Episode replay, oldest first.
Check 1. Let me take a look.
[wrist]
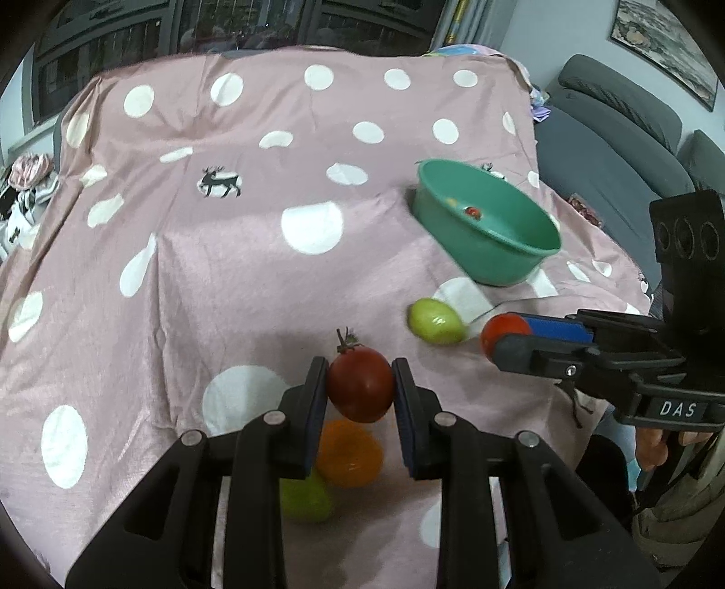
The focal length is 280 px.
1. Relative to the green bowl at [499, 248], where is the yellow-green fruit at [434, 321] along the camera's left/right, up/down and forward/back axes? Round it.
8 centimeters left, 7 centimeters down, 3 centimeters back.
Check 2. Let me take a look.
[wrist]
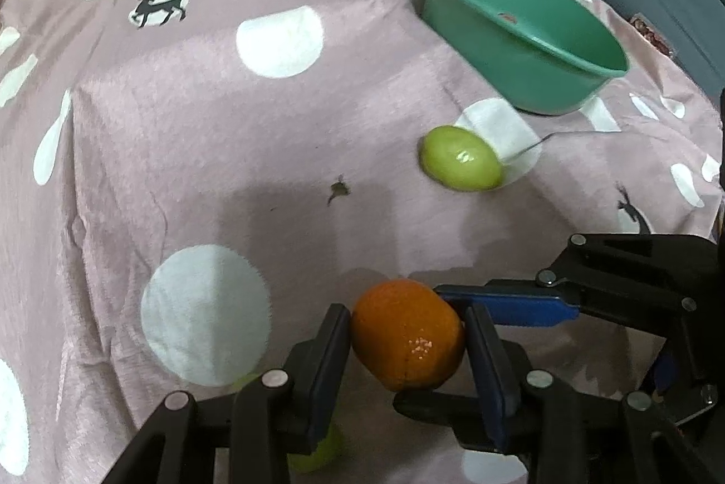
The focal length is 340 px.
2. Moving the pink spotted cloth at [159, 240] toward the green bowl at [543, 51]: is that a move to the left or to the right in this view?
Right.
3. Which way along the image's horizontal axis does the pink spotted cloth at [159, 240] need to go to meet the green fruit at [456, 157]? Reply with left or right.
Right.
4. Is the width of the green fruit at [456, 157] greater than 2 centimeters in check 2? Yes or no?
Yes.
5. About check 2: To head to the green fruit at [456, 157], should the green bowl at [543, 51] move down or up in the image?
Down.
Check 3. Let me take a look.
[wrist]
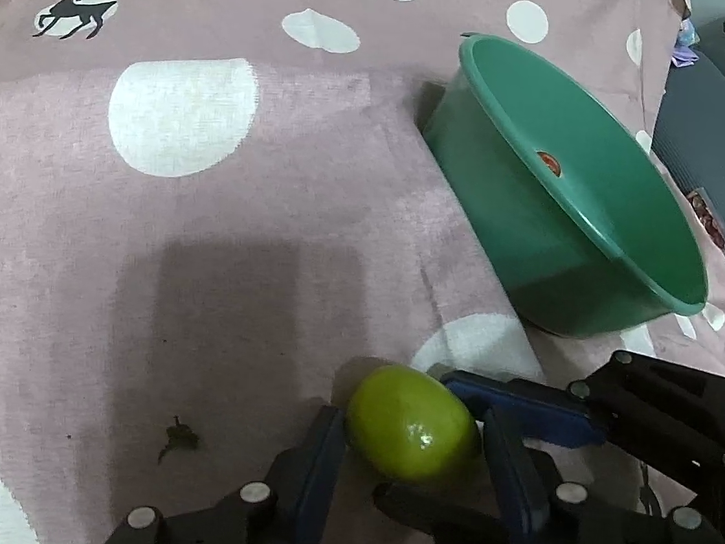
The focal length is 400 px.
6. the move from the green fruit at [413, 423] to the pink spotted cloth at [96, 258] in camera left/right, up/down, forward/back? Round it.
11 centimeters left, 5 centimeters up, 0 centimeters back.
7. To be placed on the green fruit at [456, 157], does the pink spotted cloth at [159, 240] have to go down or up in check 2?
Up.
